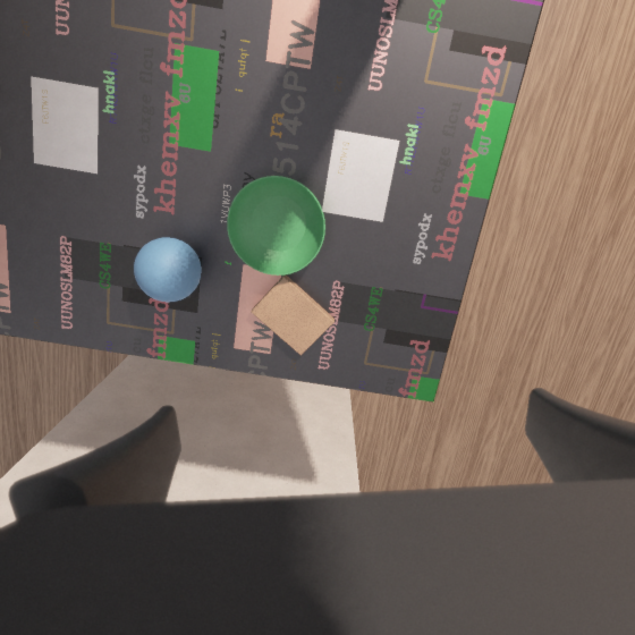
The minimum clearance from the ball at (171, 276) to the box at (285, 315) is 55 mm.
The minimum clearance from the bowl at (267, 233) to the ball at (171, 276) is 33 mm.
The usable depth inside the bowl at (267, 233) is 22 mm.
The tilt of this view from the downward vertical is 19 deg.
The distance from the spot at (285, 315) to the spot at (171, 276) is 110 mm.
